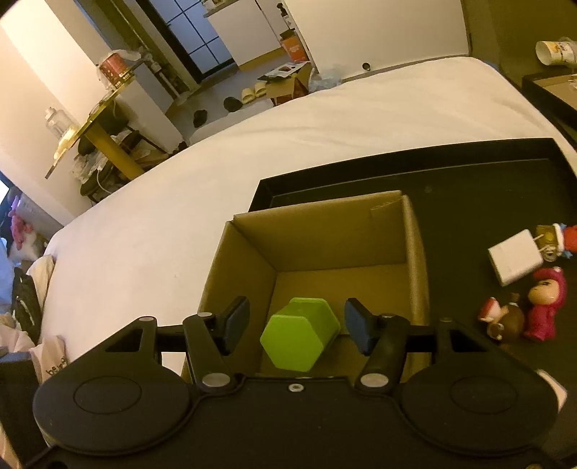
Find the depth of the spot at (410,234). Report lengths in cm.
15.1
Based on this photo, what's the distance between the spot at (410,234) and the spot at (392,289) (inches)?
3.7
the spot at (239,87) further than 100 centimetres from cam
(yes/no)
Yes
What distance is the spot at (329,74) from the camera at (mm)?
1228
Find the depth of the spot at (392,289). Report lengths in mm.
229
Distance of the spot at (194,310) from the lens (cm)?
33.0
